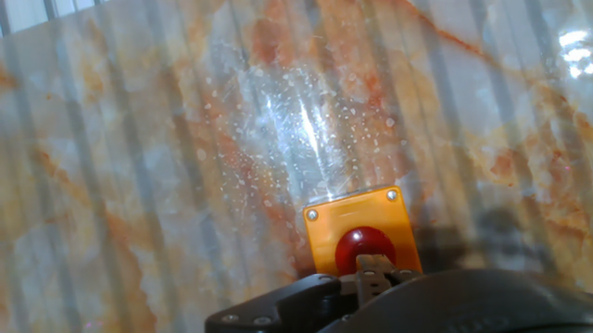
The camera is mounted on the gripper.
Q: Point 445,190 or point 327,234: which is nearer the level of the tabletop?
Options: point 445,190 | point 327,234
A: point 445,190
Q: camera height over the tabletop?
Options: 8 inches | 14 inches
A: 14 inches
